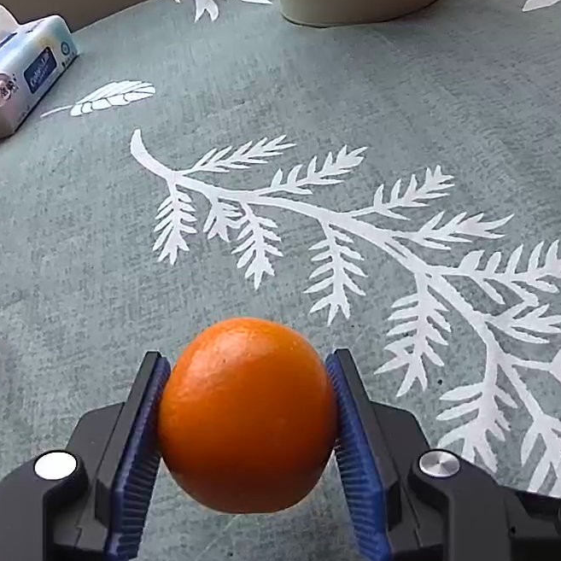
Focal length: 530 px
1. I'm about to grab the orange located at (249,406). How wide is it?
Something like 3.5 cm.
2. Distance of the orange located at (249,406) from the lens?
9.2 cm or so.
